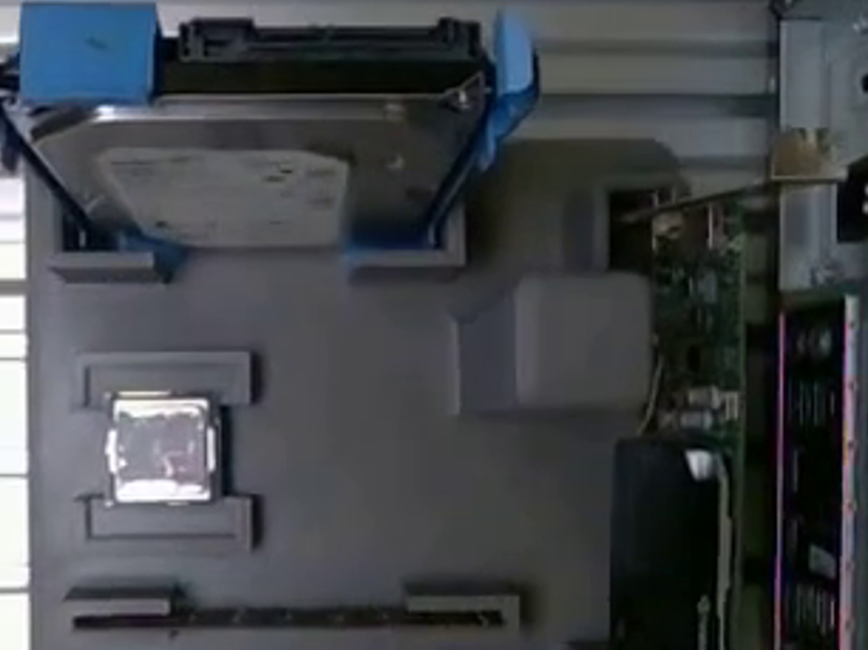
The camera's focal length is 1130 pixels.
**Question:** Hey, how wide's the square silver processor seen at 163,435, in cm? A rough figure will do. Just the number.
**Answer:** 4

